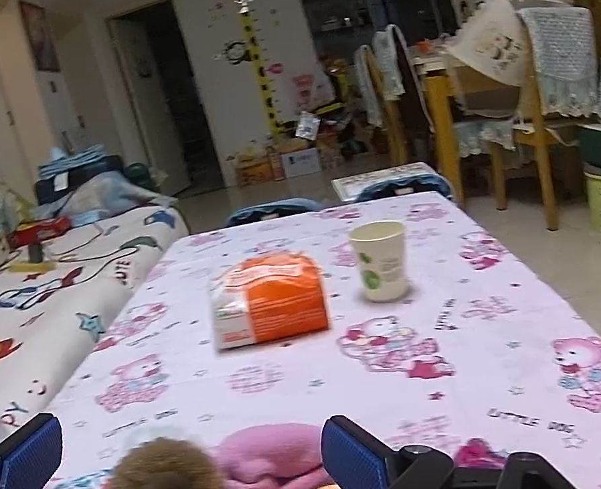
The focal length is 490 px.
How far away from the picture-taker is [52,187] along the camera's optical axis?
183.7 centimetres

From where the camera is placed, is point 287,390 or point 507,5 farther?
point 507,5

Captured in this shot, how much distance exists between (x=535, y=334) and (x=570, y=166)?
1704 millimetres

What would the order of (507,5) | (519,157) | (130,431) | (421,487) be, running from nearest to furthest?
(421,487) < (130,431) < (507,5) < (519,157)

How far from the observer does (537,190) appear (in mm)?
2190

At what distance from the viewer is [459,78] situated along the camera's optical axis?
1755 mm

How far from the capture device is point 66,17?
116.26 inches

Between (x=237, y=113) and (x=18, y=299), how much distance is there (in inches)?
121.55

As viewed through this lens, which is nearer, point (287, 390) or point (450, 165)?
point (287, 390)

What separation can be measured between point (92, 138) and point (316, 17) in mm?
2100

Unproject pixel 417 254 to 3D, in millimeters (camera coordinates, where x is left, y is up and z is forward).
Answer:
(-141, -10, 584)

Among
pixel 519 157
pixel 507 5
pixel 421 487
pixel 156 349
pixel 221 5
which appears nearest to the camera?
pixel 421 487

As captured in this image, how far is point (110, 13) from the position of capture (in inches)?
138.56

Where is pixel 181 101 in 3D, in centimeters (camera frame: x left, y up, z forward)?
(101.4, 130.1, 426.4)

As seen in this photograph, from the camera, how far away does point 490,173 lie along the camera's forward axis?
2.11m

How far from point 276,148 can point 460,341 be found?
3.56 meters

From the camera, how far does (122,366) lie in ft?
1.47

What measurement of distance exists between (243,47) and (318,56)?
59.2cm

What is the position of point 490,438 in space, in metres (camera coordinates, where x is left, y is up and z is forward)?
(-0.119, -0.110, 0.269)

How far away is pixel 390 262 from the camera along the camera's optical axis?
1.524 ft

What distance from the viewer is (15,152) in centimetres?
241.8

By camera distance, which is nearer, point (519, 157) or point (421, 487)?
point (421, 487)

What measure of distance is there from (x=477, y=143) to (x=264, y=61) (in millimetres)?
2294
